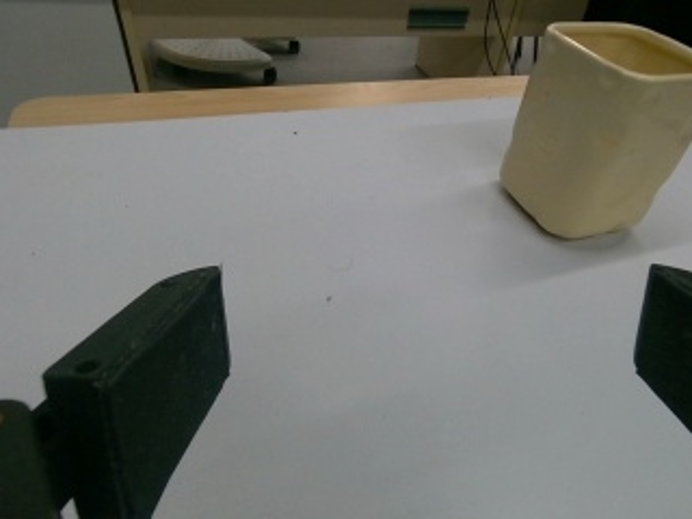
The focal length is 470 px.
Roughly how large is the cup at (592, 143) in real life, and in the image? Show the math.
True size ≈ 13.7 cm
Edges: (550, 229), (649, 30)
Size in the image = √((649 - 550)² + (229 - 30)²) = 222 px
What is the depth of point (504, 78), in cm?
54.9
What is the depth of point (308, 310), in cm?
23.5
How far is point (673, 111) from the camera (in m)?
0.24
